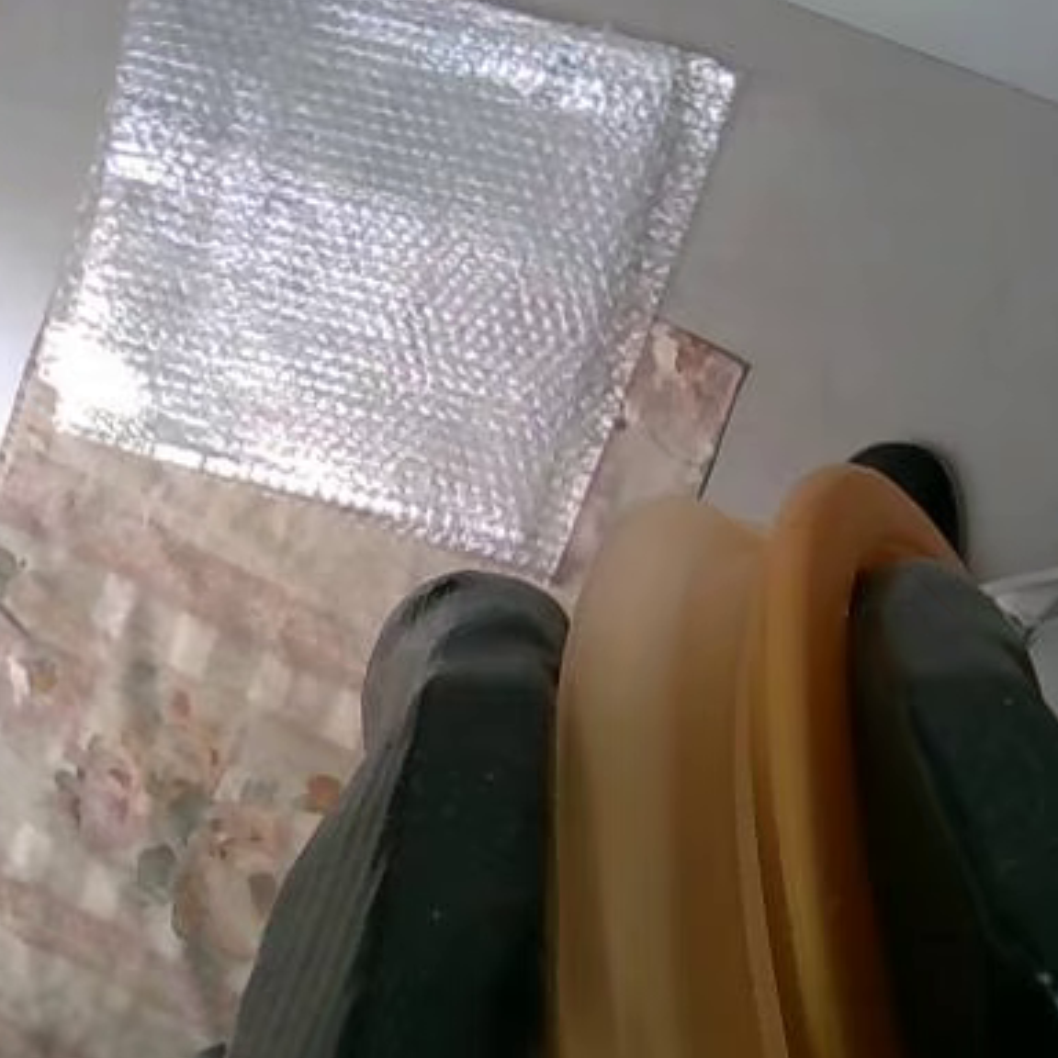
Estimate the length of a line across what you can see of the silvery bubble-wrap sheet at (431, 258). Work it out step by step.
True span ≈ 32.2 cm
Opposite edges: (103, 160), (650, 324)
Span in pixels = √((650 − 103)² + (324 − 160)²) = 571 px
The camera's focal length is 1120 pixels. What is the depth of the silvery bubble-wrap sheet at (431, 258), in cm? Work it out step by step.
Depth = focal length × true span / span in pixels = 1120 × 32.2 / 571 = 63.2 cm
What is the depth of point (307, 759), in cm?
68.5
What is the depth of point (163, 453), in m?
0.654
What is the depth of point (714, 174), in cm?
59.1
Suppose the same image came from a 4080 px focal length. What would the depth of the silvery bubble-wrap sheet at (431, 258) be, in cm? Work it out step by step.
Depth = focal length × true span / span in pixels = 4080 × 32.2 / 571 = 230.1 cm
